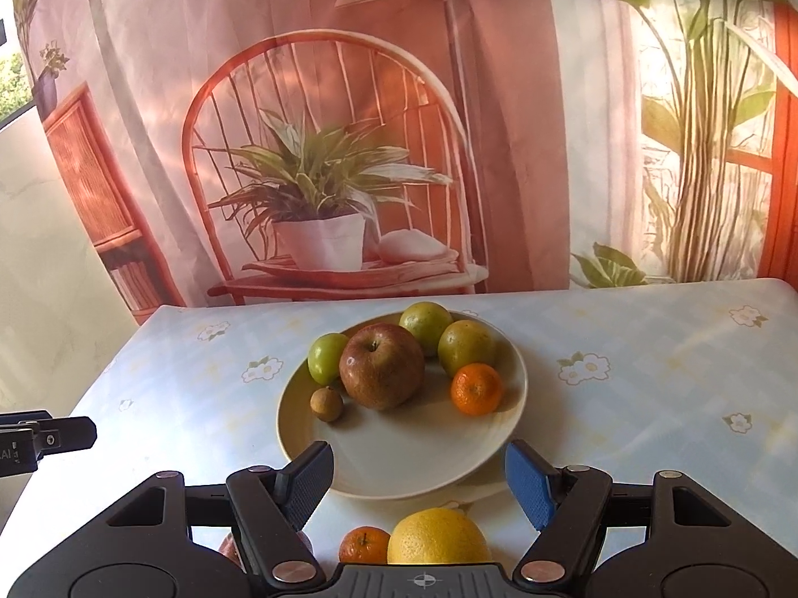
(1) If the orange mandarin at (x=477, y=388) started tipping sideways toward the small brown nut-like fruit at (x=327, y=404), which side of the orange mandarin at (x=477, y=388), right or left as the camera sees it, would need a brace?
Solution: left
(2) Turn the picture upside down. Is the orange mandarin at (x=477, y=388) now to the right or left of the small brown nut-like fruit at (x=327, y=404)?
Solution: left
